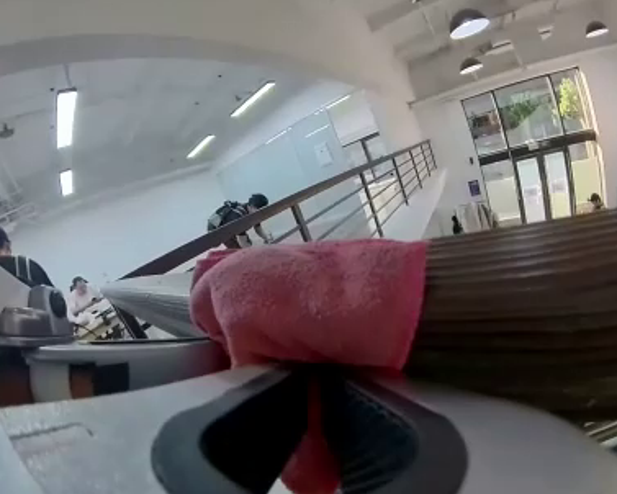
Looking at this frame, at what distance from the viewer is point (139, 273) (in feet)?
3.135

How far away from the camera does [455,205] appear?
20.198ft

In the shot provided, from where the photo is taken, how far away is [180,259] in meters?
1.102

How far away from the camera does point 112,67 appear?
2403 millimetres

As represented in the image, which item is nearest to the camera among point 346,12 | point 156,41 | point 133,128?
point 156,41

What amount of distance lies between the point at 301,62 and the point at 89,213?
17.889ft

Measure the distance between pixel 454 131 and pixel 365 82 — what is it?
3.914 meters

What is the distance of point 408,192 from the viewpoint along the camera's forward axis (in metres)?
4.043

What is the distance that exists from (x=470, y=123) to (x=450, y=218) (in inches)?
102.66

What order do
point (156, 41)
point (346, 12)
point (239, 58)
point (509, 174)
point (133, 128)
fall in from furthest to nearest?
1. point (509, 174)
2. point (133, 128)
3. point (346, 12)
4. point (239, 58)
5. point (156, 41)

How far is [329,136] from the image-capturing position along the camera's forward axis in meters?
4.658

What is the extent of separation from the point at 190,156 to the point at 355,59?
453.6 cm

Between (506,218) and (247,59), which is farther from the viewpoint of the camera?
(506,218)

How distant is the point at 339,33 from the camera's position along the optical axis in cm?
260.7

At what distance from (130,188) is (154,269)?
18.491 feet

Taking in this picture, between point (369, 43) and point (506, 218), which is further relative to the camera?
point (506, 218)

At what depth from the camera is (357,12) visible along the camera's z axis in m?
3.170

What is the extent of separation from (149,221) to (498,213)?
9030 mm

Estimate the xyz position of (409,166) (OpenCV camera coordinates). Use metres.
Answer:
(1.941, -1.550, 4.419)

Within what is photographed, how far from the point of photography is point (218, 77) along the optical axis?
13.127 feet

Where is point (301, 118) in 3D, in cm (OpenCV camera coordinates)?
(-14.6, -272.1, 490.0)

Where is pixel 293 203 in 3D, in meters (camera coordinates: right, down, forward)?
(-0.102, -0.301, 1.703)
